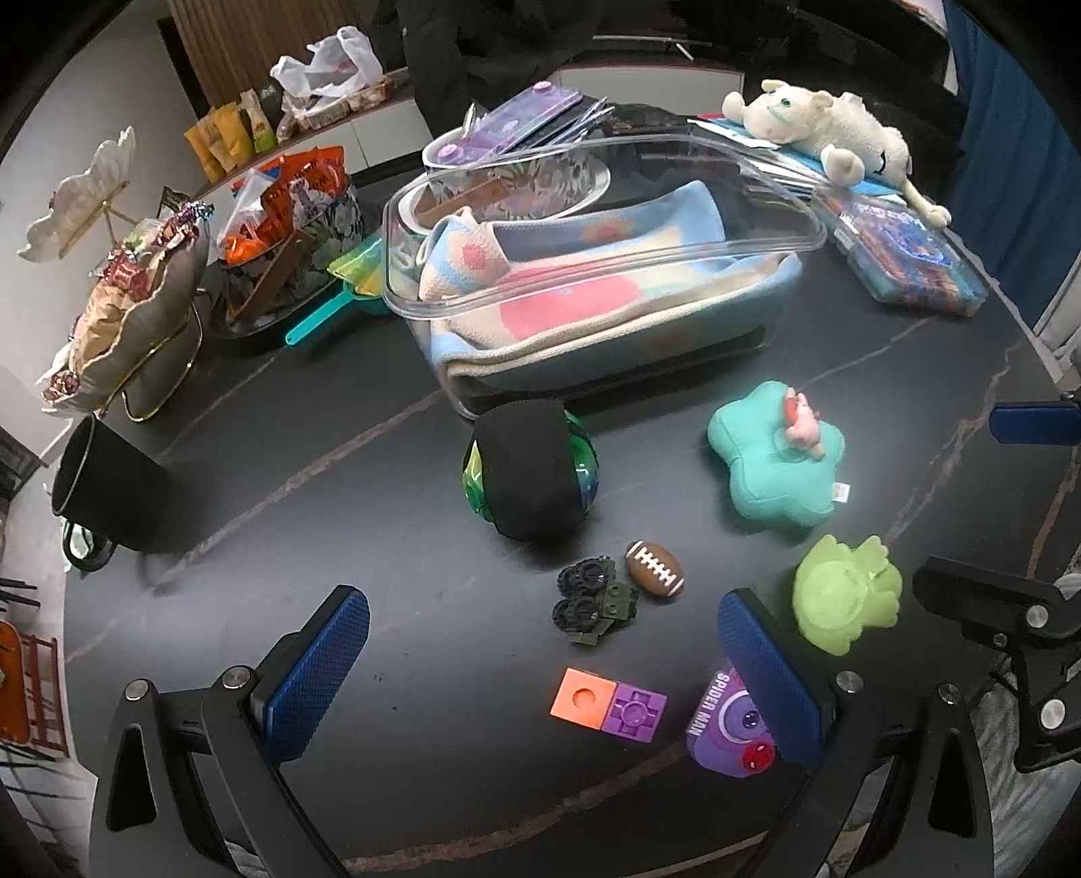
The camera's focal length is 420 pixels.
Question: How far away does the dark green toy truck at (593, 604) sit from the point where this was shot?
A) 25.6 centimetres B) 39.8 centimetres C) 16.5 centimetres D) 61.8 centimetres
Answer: C

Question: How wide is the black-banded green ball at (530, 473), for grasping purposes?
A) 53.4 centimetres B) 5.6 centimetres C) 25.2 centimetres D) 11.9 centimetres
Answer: B

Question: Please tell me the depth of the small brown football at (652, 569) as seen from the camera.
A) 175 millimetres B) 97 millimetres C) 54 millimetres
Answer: A

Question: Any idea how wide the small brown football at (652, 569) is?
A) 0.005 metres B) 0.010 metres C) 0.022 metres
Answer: C

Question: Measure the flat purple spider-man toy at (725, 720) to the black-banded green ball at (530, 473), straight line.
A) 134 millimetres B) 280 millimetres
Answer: A

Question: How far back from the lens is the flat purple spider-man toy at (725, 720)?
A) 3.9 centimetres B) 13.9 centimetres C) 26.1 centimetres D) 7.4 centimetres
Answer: B

